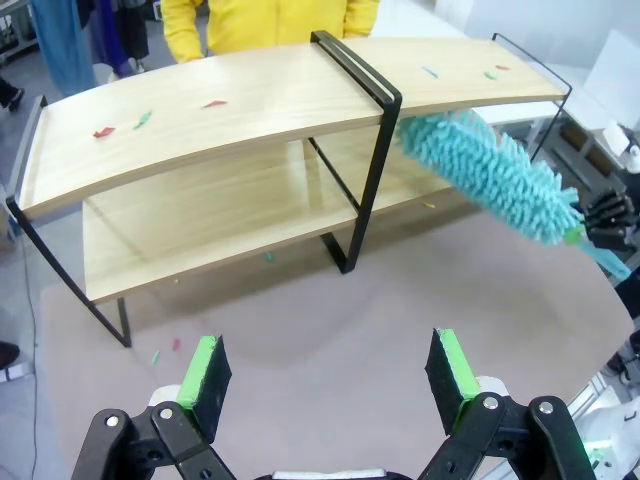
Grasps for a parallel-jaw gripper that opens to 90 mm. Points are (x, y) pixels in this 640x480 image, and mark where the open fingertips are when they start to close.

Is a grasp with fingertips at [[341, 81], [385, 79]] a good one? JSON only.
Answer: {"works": true}

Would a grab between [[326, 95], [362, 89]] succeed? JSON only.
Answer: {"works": false, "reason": "finger_hits_object"}

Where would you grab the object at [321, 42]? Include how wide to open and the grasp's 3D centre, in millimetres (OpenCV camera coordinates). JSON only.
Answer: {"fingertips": [[341, 88], [380, 69]], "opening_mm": 79, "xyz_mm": [51, -202, 407]}

